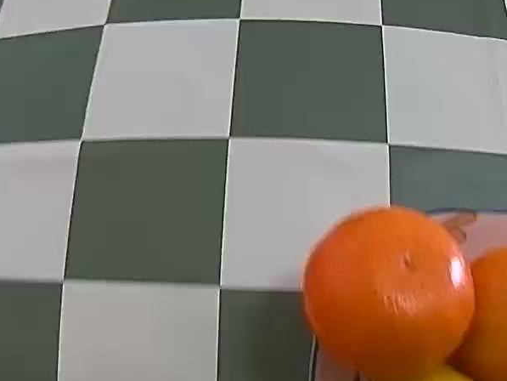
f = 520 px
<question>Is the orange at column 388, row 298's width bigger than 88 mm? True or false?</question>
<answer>false</answer>
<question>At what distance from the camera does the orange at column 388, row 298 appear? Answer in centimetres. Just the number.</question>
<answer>16.6</answer>
